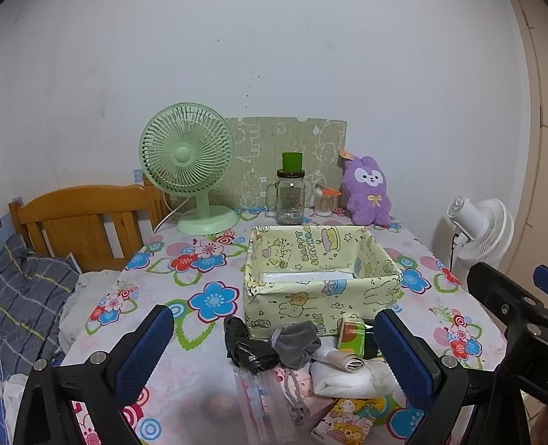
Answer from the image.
Measure how far the cartoon-printed packet at column 348, row 424 and the spot at pixel column 416, row 111 are from each other. Round it. Tell me briefly.
0.87 m
depth from camera for the spot at pixel column 282, row 234
Round it. Tell me briefly.
Somewhere near 0.39 m.
dist the bunched grey sock at column 297, row 342 to the spot at pixel column 319, row 268? Round it. Tell me briefly.
Roughly 0.19 m.
Estimate the true distance between the spot at pixel column 382, row 144 and the glossy floral-print cloth at column 199, row 261. Round it. Tell me briefly.
About 0.65 m, straight-line.
What depth does the camera see the glossy floral-print cloth at column 199, row 261 at? Round it. Tell me briefly.
0.47 m.
Compare the depth of the spot at pixel column 248, row 253 and the bunched grey sock at column 297, row 342; which is closer to the camera? Answer in a sentence.
It looks like the bunched grey sock at column 297, row 342 is nearer.
What is the distance between the camera and the spot at pixel column 304, row 54? Round it. Tell me briefly.
Roughly 0.58 m from the viewpoint.
